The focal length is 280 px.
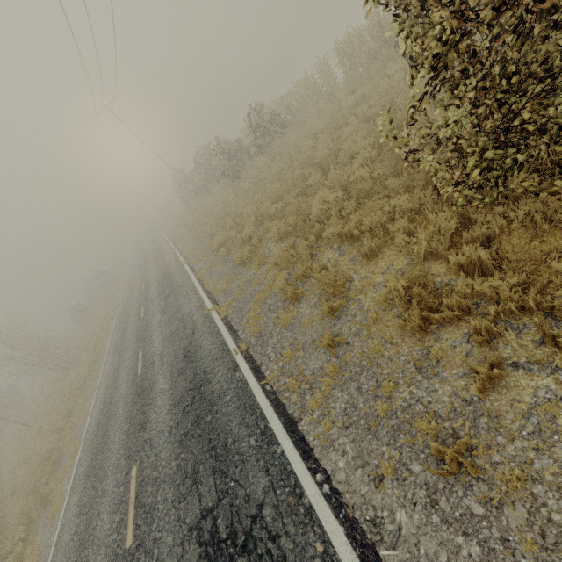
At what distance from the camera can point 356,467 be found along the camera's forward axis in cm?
351

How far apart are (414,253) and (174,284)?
41.8ft

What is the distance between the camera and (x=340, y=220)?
303 inches

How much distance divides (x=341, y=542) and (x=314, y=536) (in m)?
0.35

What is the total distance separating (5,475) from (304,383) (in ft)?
77.0

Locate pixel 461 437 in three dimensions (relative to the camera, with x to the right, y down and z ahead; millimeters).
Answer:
(1914, 1663, 2980)

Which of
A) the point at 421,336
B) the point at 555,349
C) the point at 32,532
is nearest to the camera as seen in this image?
the point at 555,349

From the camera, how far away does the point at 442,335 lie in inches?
148

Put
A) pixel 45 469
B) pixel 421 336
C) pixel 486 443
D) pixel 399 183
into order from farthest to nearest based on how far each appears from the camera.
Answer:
1. pixel 45 469
2. pixel 399 183
3. pixel 421 336
4. pixel 486 443

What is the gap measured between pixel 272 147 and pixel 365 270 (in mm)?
14520

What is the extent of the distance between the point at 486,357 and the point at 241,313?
5994 mm

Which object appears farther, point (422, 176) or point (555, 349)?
point (422, 176)

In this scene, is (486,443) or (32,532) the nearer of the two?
(486,443)

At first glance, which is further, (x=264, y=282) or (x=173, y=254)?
(x=173, y=254)

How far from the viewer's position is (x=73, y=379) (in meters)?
19.6

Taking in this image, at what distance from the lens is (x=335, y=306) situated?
210 inches

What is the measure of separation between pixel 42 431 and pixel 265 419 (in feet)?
63.3

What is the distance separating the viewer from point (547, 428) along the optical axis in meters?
2.58

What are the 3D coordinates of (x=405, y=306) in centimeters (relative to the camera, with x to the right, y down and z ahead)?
(175, 35, 396)

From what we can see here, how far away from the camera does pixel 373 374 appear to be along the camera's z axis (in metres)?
4.11

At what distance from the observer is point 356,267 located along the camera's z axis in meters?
5.80
